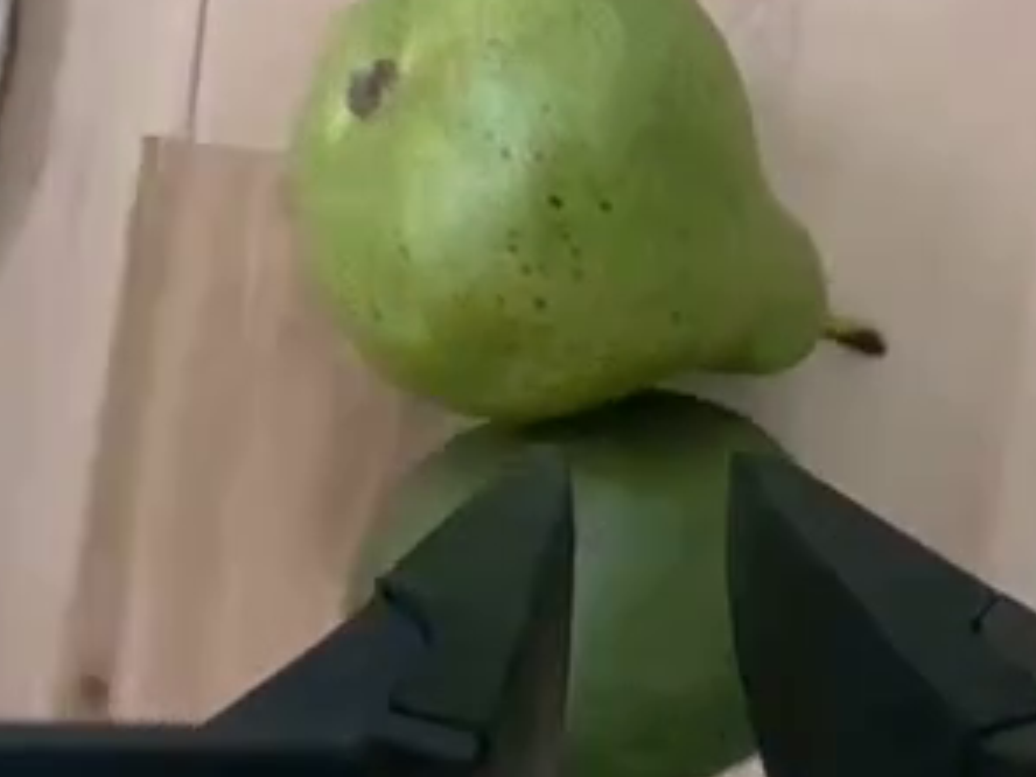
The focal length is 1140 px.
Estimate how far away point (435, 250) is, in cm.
15.9
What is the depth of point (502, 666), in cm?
6.4
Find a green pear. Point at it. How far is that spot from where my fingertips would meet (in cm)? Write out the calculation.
Where the fingertips would meet: pixel (668, 505), depth ≈ 11.0 cm
Green pear: pixel (561, 250), depth ≈ 15.8 cm
Forward = object depth - fingertip depth = 15.8 - 11.0 = 4.8 cm
Right of the fingertips ≈ -1.0 cm
Down from the fingertips ≈ -2.7 cm
Distance = √(forward² + right² + down²) = √(4.8² + (-1.0)² + (-2.7)²) = 5.6 cm
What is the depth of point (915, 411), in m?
0.25
